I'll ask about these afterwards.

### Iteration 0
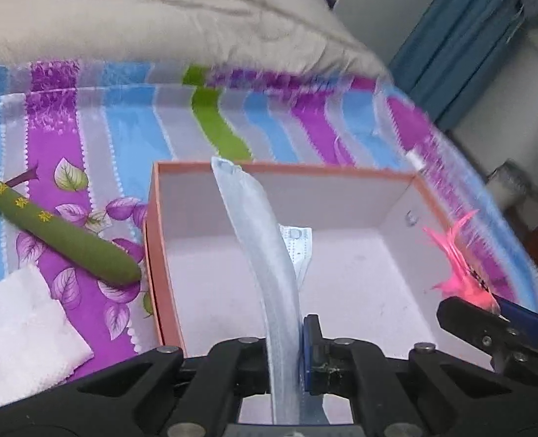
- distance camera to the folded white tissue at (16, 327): 10.9 inches
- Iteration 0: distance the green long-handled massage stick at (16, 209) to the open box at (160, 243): 8.1 inches

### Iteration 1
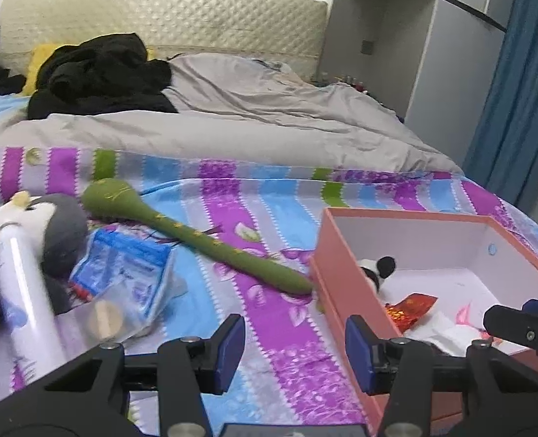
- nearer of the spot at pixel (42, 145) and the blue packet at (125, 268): the blue packet at (125, 268)
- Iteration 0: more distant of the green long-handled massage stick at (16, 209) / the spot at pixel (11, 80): the spot at pixel (11, 80)
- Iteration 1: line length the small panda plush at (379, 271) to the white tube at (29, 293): 18.3 inches
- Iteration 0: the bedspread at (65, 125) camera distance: 17.6 inches
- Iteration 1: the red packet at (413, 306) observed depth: 19.8 inches
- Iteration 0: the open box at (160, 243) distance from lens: 11.0 inches
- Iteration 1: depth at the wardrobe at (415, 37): 72.8 inches
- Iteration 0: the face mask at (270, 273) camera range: 4.9 inches
